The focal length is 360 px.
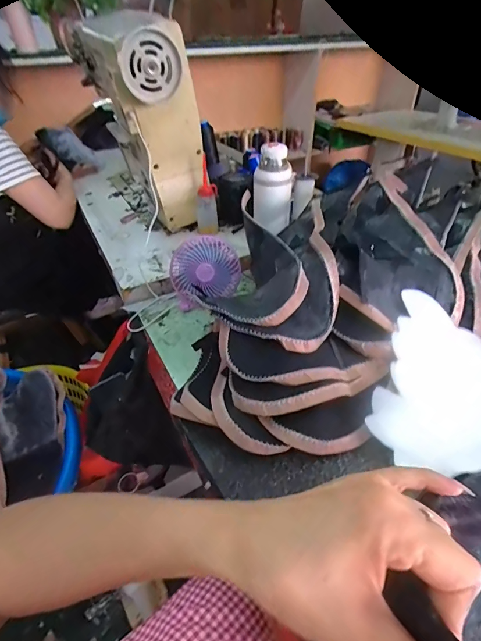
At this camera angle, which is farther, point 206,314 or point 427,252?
point 206,314

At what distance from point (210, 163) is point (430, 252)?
1.916 feet

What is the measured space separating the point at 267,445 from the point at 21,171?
37.43 inches

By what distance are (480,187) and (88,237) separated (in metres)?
1.735

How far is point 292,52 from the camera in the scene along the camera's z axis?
192.6cm

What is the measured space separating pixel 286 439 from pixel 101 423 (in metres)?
0.380

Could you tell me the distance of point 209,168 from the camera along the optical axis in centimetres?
93.3

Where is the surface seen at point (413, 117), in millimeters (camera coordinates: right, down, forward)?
(847, -991, 1785)

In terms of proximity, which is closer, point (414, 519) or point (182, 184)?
point (414, 519)

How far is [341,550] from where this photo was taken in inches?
6.19

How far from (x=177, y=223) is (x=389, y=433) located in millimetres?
702

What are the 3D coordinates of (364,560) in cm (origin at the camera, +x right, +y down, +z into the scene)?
(5.4, 10.4, 15.6)

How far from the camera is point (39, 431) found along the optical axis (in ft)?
2.200

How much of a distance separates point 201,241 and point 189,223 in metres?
0.268

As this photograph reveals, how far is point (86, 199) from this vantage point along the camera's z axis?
3.648ft

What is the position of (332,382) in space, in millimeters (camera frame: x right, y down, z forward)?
(114, 77, 452)

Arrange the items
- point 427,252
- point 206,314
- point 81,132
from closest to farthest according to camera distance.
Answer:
point 427,252, point 206,314, point 81,132

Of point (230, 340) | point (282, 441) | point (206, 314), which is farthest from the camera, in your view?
point (206, 314)

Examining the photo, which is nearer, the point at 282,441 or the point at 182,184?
the point at 282,441

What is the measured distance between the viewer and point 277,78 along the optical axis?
2.007 m

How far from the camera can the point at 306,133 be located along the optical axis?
2132 mm

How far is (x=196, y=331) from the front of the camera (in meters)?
0.660

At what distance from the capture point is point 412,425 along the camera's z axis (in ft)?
1.439
